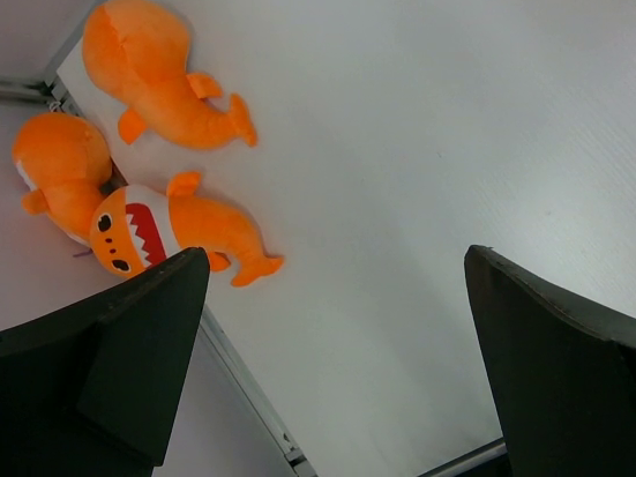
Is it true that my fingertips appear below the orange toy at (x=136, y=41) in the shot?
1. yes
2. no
1
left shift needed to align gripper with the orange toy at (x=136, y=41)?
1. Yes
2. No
1
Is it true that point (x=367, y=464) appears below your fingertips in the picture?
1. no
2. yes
2
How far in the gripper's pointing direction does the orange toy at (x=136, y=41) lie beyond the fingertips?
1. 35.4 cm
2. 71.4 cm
1
